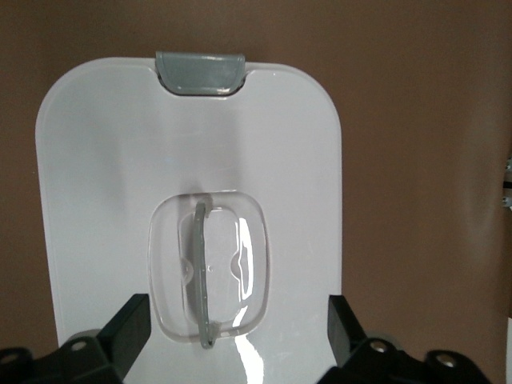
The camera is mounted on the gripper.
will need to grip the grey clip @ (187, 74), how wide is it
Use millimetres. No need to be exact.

29 mm.

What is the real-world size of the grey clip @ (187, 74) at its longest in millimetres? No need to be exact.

62 mm.

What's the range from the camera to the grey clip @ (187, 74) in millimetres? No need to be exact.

223 mm.

